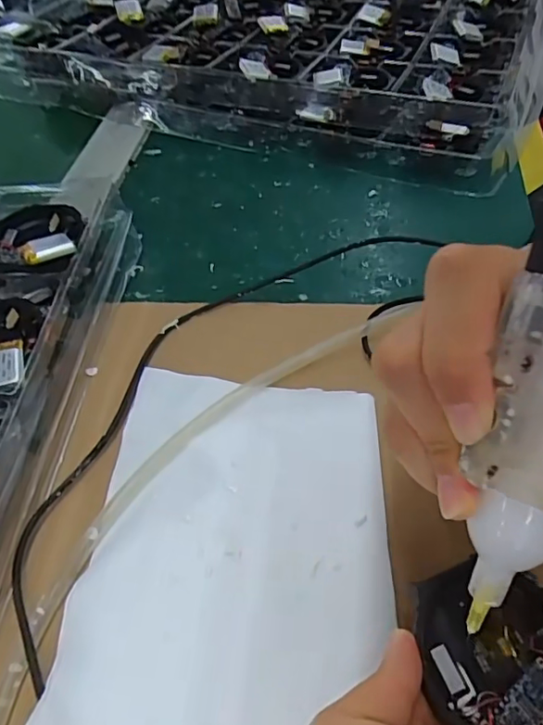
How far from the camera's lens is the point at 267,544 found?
0.681 ft

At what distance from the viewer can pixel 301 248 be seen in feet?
1.08

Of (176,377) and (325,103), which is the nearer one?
(176,377)

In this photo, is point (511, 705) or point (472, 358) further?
point (511, 705)

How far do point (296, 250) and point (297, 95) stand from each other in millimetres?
134

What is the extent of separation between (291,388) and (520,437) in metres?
0.14

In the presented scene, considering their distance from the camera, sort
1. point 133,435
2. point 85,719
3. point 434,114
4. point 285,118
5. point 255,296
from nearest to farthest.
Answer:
point 85,719, point 133,435, point 255,296, point 434,114, point 285,118

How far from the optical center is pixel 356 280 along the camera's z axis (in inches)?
12.15

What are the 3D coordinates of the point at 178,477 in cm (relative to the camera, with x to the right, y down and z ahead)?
(-3.8, 4.8, 23.1)

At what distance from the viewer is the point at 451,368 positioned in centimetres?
12.2

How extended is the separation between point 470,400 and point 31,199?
28.8 cm

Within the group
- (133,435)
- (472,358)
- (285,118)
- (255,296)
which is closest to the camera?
(472,358)

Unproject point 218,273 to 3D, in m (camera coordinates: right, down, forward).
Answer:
(-0.030, -0.052, 0.323)

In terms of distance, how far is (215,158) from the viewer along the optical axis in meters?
0.40

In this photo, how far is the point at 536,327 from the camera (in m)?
0.12

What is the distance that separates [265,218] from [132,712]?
27.2 centimetres

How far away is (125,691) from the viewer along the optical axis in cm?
18.1

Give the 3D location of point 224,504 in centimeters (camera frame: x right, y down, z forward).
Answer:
(-1.8, 5.7, 22.2)

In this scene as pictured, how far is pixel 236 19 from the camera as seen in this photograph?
18.78 inches

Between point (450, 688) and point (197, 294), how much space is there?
0.23m

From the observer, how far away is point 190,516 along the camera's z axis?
0.720 ft

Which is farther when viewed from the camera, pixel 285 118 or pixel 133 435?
pixel 285 118

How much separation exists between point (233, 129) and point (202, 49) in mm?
89
